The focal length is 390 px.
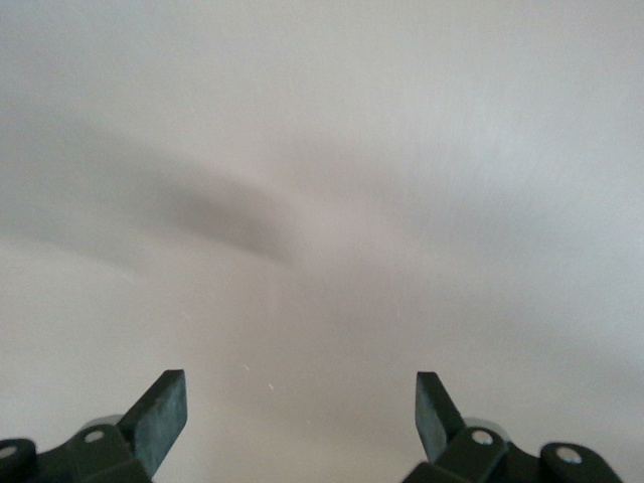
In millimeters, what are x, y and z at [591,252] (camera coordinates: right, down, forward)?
(189, 4, 274)

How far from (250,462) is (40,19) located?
0.328m

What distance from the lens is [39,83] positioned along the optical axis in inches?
7.76

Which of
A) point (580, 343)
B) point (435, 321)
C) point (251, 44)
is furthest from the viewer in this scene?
point (580, 343)

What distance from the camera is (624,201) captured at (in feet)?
0.855

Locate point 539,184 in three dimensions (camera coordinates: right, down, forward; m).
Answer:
(0.138, -0.039, 0.249)

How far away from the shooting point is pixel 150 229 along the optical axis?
234 millimetres

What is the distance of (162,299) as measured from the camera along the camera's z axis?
0.831 ft

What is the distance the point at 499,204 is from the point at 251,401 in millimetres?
228

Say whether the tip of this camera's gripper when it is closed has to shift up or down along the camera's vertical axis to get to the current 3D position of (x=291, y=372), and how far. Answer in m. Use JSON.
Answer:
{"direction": "down", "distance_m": 0.032}

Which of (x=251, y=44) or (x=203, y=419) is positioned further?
(x=203, y=419)

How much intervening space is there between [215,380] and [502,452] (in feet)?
0.750

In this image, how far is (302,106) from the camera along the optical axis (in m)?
0.215

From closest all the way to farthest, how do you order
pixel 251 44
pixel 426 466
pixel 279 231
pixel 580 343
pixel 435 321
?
pixel 426 466, pixel 251 44, pixel 279 231, pixel 435 321, pixel 580 343

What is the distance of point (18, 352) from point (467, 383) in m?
0.326

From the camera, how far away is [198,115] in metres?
0.211

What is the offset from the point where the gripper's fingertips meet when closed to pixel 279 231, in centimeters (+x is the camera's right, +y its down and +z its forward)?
(-1.8, -7.1, 7.9)

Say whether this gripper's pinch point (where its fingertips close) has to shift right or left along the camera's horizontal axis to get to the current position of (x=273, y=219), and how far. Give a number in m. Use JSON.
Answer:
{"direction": "left", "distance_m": 0.022}

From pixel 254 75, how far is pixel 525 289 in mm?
232

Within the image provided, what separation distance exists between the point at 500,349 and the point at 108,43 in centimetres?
32.4

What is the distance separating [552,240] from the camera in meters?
0.267

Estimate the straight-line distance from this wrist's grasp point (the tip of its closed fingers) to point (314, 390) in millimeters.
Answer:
143

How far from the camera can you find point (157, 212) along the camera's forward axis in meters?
0.230

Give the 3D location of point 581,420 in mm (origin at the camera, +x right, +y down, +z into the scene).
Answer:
(229, 156, 346)

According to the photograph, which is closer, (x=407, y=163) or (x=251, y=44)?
(x=251, y=44)

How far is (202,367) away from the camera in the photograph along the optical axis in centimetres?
27.9
